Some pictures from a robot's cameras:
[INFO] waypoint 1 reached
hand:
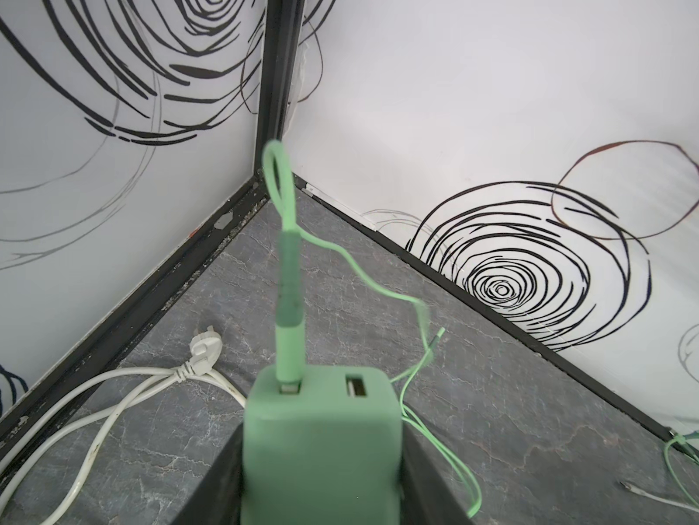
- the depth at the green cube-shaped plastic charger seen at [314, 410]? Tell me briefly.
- Roughly 7.1 centimeters.
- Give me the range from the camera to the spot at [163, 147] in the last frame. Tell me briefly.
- Maybe 28.3 centimeters.
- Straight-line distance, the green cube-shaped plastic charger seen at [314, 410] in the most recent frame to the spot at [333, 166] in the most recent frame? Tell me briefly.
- Close to 44.5 centimeters.
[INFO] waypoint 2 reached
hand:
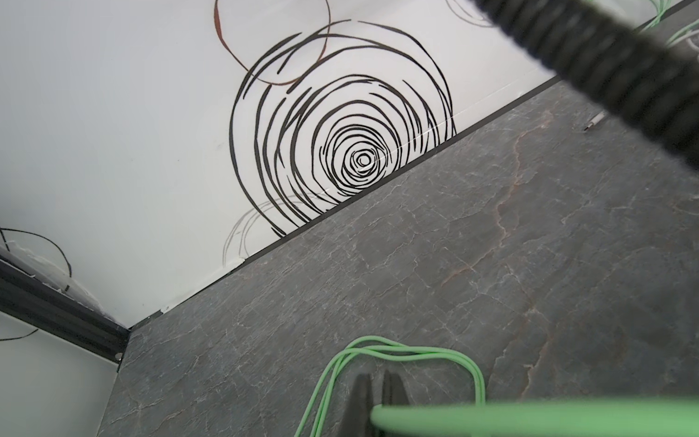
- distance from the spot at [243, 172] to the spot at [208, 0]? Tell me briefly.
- Around 18.2 centimeters, point to point.
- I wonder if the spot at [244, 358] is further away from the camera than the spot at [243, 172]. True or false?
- False
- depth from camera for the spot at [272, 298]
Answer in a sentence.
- The camera is 37.6 centimeters from the spot at [272, 298].
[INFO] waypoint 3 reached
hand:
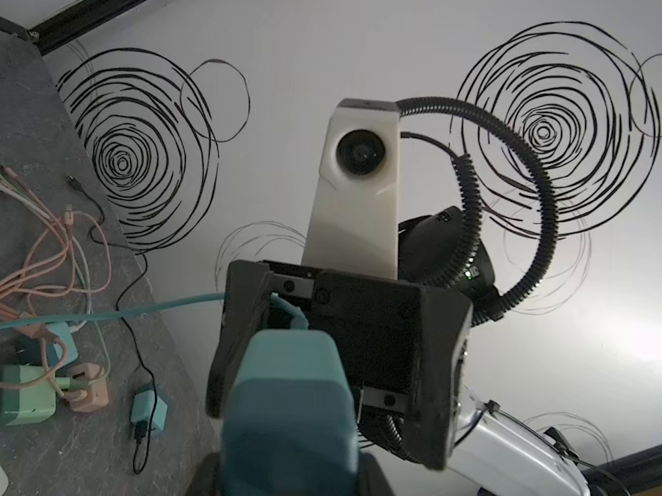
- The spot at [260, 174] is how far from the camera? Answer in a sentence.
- It's about 68.8 centimeters away.
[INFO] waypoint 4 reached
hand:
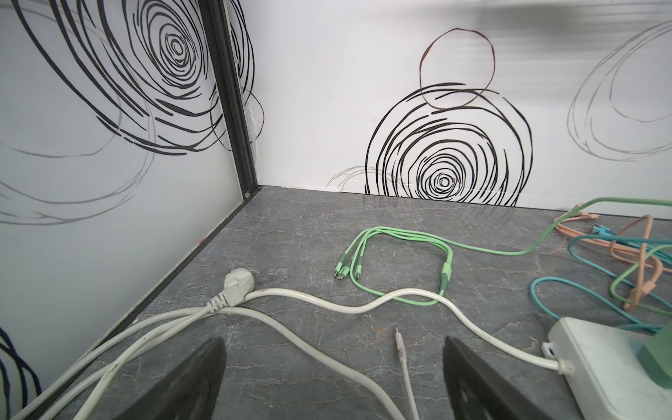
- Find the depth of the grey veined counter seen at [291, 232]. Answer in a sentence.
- It's 37.7 centimeters away.
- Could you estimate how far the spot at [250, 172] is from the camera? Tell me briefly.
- About 53.2 centimeters.
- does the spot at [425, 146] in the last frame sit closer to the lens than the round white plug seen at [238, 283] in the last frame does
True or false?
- False
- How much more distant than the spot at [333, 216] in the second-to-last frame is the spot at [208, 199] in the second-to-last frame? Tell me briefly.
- 48.6 centimeters behind.
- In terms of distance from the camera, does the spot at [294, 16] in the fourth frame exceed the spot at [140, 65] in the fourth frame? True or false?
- True
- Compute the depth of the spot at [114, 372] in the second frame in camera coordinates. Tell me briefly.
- 48.5 centimeters.
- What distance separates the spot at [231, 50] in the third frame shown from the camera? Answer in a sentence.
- I'd say 65.3 centimeters.
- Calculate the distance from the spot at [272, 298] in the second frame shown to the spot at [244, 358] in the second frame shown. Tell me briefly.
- About 6.5 centimeters apart.
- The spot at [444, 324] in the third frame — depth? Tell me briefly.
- Maybe 16.8 centimeters.
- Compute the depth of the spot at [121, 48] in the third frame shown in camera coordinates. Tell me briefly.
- Maybe 64.4 centimeters.
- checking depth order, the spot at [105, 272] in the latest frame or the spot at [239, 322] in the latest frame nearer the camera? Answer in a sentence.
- It looks like the spot at [239, 322] in the latest frame is nearer.
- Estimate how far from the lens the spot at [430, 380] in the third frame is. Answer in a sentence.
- It's about 14.3 centimeters away.
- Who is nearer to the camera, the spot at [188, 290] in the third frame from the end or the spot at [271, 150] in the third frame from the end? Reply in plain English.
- Looks like the spot at [271, 150] in the third frame from the end.
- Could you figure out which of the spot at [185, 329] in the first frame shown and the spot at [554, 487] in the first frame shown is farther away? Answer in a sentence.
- It would be the spot at [554, 487] in the first frame shown.
